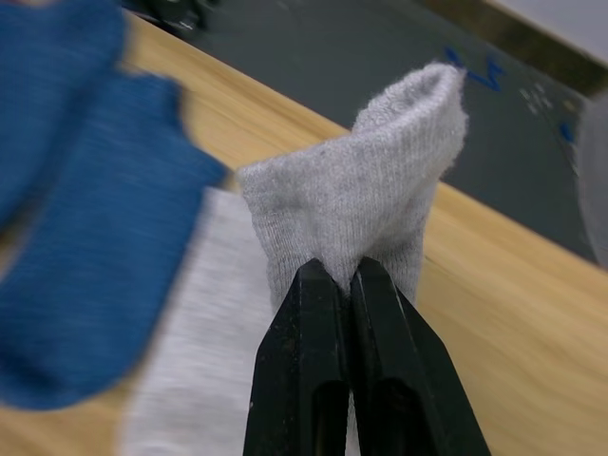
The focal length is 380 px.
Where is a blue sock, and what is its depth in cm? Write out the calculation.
Location: (83, 292)
Opposite edges: (27, 408), (176, 109)
Size in the image = sqrt((176 - 27)**2 + (408 - 109)**2) = 334 px
True size ~ 15.9 cm
Depth = focal length * true size / size in the image = 380 * 15.9 / 334 = 18.1 cm
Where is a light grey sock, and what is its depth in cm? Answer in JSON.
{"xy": [336, 201], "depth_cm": 8.1}
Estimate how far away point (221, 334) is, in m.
0.171
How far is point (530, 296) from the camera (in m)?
0.206
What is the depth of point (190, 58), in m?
0.210
